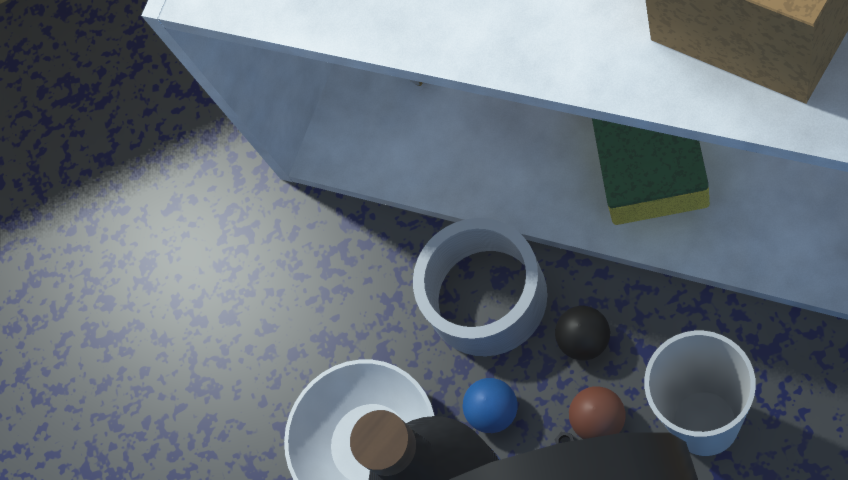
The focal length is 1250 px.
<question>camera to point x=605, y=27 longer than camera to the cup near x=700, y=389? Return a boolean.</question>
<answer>false</answer>
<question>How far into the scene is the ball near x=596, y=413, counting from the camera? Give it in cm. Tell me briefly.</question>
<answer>86.3 cm, roughly.</answer>
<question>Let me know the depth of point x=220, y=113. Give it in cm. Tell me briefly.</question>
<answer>About 107.1 cm.</answer>
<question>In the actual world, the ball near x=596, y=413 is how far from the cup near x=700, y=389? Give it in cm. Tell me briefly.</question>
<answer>About 7.9 cm, straight-line.</answer>
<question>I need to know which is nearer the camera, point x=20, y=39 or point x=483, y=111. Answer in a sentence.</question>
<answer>That's point x=483, y=111.</answer>
